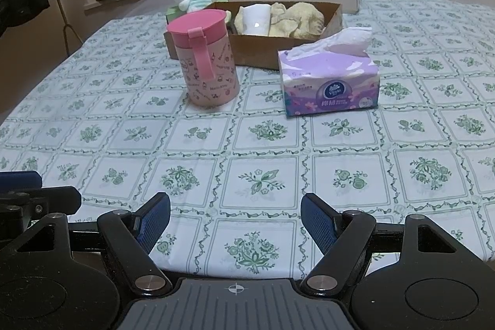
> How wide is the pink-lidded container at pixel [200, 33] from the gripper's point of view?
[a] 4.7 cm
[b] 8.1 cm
b
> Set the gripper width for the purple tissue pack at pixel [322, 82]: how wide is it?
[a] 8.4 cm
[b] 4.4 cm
a
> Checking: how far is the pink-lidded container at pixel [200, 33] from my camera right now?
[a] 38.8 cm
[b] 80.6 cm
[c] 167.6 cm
a
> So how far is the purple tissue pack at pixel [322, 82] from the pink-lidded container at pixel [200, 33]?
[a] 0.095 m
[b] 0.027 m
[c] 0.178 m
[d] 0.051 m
c
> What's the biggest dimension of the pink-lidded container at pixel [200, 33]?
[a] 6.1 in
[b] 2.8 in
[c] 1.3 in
a
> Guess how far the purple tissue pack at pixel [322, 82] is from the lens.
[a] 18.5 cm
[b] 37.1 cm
b
